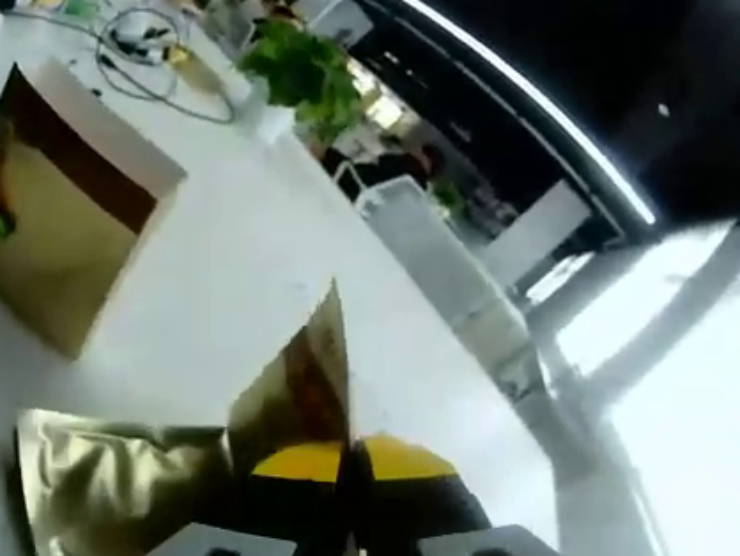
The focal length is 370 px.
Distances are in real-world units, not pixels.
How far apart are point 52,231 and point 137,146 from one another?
68 millimetres

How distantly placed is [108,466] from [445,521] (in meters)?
0.18

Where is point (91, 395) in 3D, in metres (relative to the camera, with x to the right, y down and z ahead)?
(-0.186, 0.081, 0.193)

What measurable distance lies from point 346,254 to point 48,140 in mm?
685

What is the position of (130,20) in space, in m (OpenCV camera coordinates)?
(-0.527, -0.577, 0.561)

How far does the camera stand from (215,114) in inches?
29.38

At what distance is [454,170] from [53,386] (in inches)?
209.14

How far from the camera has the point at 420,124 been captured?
485.0 centimetres

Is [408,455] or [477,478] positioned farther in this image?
[477,478]

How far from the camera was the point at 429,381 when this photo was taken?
2.189 ft

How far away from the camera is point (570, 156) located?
13.886 feet

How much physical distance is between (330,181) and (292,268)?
686 millimetres

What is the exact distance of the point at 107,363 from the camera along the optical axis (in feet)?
0.72

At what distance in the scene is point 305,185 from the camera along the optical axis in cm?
93.3

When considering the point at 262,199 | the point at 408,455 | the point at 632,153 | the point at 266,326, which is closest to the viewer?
the point at 408,455

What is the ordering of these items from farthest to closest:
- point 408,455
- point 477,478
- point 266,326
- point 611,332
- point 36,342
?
point 611,332 → point 477,478 → point 266,326 → point 36,342 → point 408,455

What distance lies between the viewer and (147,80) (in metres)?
0.57

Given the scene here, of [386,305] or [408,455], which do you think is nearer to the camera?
[408,455]

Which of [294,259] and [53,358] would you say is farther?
[294,259]

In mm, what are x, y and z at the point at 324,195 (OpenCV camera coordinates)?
(-123, -227, 1015)

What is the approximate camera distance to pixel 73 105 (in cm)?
12.8

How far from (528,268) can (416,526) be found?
5.56 meters

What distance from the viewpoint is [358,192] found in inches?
114.81
